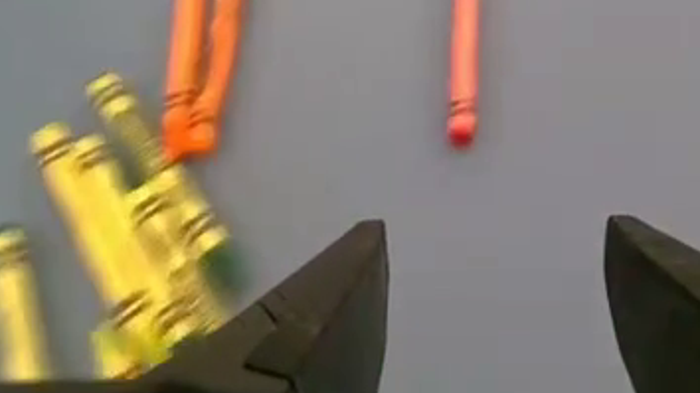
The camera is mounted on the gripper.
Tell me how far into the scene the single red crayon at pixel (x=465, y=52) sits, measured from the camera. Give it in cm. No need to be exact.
I'd estimate 23 cm.

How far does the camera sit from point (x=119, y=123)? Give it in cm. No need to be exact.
Looks like 22 cm.

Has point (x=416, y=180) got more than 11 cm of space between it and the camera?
Yes.

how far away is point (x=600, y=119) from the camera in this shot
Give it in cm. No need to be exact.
Roughly 22 cm.

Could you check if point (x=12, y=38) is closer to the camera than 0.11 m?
No.

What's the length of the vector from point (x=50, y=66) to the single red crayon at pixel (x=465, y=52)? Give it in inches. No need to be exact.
I get 6 in.

